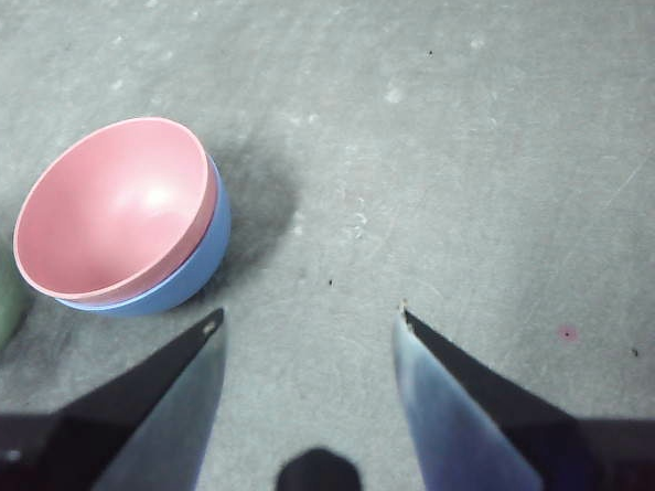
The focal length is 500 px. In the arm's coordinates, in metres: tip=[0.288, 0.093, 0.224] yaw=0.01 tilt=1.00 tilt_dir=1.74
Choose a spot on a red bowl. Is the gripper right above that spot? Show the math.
Red bowl: at (115, 205)
Spot straight below the gripper: (390, 461)
Gap right in the picture ≈ -0.207 m
Gap up in the picture ≈ 0.194 m
Picture right, in the arm's axes = (cos(yaw), sin(yaw)) = (cos(0.01), sin(0.01)) = (1.000, 0.010)
Picture up, in the arm's axes = (-sin(yaw), cos(yaw)) = (-0.010, 1.000)
Move = gap right × picture right + gap up × picture up = -0.207 × (1.000, 0.010) + 0.194 × (-0.010, 1.000) = (-0.209, 0.192) m
New position = tip + move = (0.288, 0.093) + (-0.209, 0.192) = (0.079, 0.285) m
Distance to move = √((-0.209)² + 0.192²) = 0.284 m
Lined up (within 0.02 m)? 0.284 ≥ 0.02, so no
